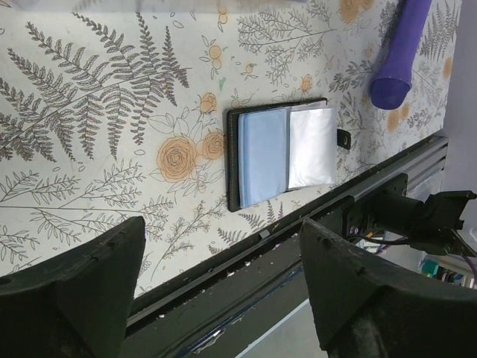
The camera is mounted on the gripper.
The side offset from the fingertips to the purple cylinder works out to 0.226 meters right.
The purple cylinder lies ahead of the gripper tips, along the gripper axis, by 0.294 meters.
